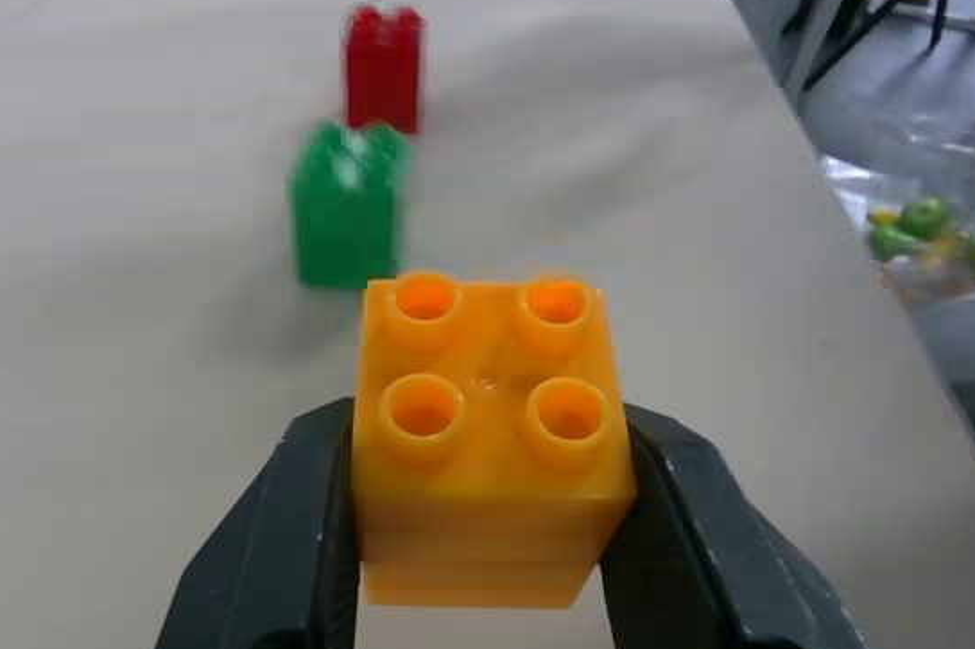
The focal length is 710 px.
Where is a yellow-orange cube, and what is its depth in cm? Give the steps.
Pixel: (491, 440)
Edge pixels: (353, 439), (628, 439)
Span in the image = 628 − 353 = 275 px
True span ≈ 3.2 cm
Depth = focal length × true span / span in the image = 710 × 3.2 / 275 = 8.3 cm
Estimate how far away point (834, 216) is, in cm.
24.9
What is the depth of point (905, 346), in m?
0.199
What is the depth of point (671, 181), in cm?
26.3
